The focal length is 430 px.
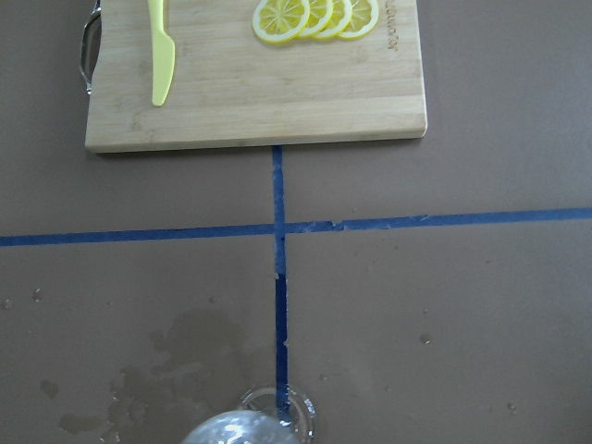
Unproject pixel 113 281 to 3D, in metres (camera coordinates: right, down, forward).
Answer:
(-0.173, 0.057, 0.402)

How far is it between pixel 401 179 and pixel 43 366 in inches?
14.66

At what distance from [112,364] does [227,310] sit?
11.4 cm

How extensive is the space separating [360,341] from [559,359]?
0.546 ft

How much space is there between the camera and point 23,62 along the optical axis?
1.526ft

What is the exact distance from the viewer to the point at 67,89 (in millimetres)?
453

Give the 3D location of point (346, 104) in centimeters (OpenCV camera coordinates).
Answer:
(4.7, -11.1, 40.9)

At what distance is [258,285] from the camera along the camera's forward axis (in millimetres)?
391

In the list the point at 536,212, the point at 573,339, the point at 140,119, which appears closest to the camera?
the point at 573,339

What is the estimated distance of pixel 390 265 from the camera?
15.24 inches

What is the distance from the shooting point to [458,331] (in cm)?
37.0

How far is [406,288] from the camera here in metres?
0.382

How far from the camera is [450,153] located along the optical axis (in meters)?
0.408

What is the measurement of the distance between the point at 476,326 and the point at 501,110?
0.682 ft

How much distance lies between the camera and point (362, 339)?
1.228 ft

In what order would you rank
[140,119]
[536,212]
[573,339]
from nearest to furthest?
[573,339] < [536,212] < [140,119]

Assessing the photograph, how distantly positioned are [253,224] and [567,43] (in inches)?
14.15

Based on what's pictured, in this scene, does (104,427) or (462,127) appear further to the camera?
(462,127)

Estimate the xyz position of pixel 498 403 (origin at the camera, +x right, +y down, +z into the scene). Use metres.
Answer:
(0.167, 0.152, 0.355)

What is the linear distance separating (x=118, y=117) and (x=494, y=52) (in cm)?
38.0

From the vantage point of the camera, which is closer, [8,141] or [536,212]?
[536,212]

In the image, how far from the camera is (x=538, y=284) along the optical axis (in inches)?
14.72
